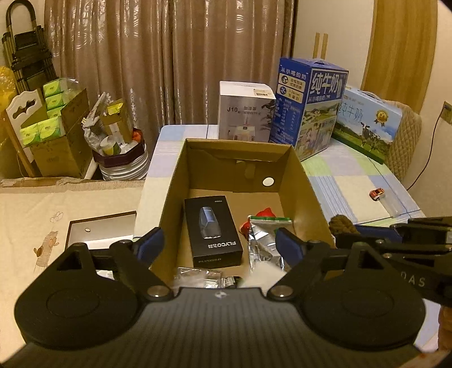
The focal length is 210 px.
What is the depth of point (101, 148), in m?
0.945
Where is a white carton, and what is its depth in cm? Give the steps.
Position in the image: (245, 105)
Opposite edges: (218, 109), (273, 113)
Apparent span = √((273 − 218)² + (113 − 109)²) = 55 px
Actual span ≈ 13.4 cm
Distance from the camera = focal length × actual span ÷ apparent span = 210 × 13.4 ÷ 55 = 51.2 cm
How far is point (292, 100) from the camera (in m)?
0.463
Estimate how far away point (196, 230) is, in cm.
34.0
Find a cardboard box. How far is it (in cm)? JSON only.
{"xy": [310, 91], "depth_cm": 42.7}
